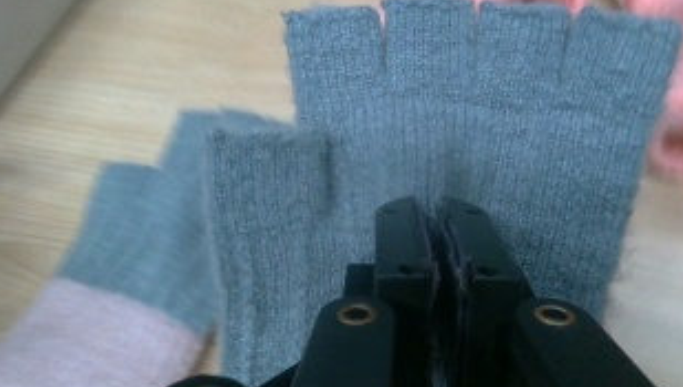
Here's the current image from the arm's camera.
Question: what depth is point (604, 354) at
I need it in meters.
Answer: Point (604, 354) sits about 0.06m away.

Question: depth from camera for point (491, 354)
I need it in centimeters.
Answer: 7cm.

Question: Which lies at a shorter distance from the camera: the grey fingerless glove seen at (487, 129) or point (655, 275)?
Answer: The grey fingerless glove seen at (487, 129) sits closer.

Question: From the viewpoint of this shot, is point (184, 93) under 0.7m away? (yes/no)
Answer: yes

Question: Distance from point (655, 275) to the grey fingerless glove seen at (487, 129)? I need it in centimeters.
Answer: They're about 11cm apart.

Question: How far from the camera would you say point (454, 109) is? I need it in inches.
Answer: Close to 4in.

